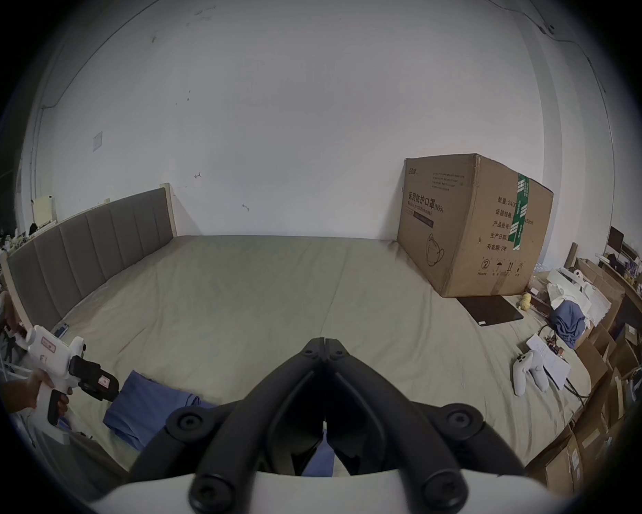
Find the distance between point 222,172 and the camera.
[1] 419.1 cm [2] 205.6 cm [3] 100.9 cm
3
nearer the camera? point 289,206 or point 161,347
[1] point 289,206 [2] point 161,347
2
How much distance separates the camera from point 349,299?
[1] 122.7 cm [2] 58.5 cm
2
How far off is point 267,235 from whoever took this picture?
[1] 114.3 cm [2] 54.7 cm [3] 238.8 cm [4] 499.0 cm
1
